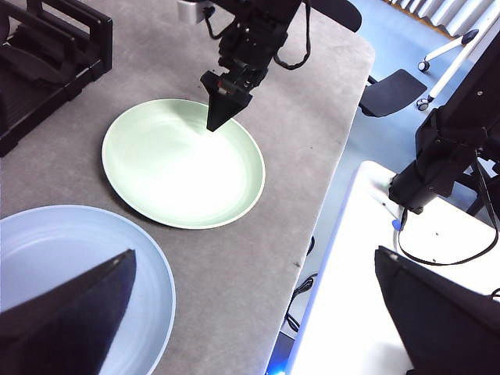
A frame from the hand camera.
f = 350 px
side offset from the fingertips to the green plate at (188, 176): 86mm to the left
forward gap from fingertips along the tool axis to the green plate at (188, 176): 316mm
